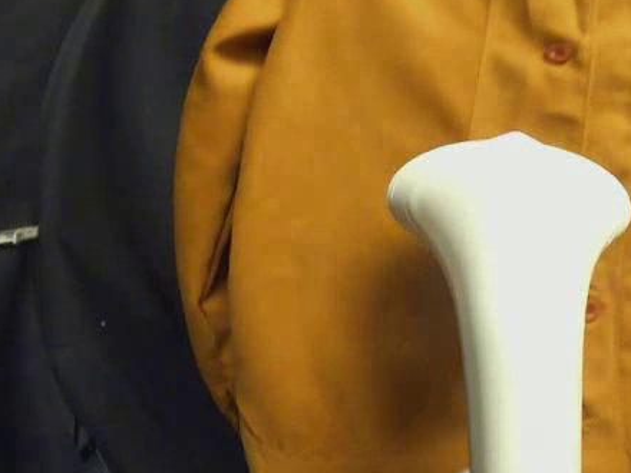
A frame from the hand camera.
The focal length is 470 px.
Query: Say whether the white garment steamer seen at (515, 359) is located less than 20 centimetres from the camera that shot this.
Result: Yep
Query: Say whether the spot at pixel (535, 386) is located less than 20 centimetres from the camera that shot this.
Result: Yep
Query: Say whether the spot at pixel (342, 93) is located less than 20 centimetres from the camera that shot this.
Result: Nope
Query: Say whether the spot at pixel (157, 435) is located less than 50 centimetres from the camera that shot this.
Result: Nope
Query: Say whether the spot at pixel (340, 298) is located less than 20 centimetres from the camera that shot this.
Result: Nope
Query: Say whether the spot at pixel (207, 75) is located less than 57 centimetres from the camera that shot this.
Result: Yep
